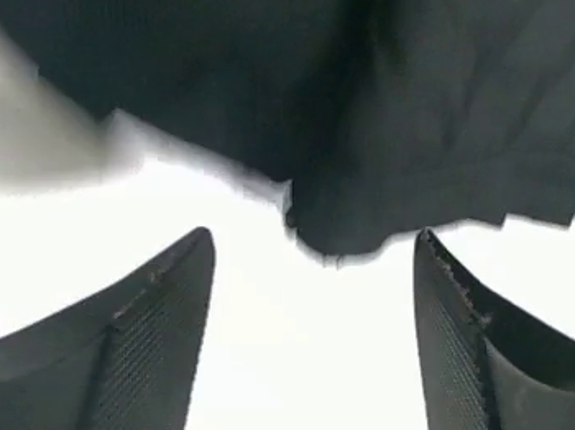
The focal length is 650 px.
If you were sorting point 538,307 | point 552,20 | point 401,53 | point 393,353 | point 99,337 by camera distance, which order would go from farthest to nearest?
1. point 538,307
2. point 393,353
3. point 552,20
4. point 401,53
5. point 99,337

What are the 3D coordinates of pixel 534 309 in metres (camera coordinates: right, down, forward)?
(0.152, 0.058, 0.390)

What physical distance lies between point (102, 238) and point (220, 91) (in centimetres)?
5.0

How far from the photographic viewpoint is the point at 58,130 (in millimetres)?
141

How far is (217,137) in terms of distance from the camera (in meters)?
0.157

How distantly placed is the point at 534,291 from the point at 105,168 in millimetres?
291

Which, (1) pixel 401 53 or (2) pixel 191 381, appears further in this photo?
(1) pixel 401 53

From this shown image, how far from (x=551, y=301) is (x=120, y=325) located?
1.192 feet

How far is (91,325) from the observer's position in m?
0.093

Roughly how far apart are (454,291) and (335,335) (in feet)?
0.544

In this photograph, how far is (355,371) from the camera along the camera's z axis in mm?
299

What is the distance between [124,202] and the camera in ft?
0.536

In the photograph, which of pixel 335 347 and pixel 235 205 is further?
pixel 335 347

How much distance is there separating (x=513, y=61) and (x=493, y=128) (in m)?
0.025

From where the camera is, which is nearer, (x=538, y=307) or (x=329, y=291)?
(x=329, y=291)

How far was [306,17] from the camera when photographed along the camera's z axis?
142 mm

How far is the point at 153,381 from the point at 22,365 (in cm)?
2.6

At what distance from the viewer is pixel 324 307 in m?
0.249

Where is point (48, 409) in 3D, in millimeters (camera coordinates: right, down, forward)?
(-23, 19, 66)

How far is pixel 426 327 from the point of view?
11.1cm

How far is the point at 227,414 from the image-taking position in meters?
0.258

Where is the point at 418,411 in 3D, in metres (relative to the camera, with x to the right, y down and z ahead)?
(0.077, 0.114, 0.380)

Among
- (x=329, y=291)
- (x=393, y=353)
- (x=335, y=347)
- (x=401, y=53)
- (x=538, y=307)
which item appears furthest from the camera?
(x=538, y=307)
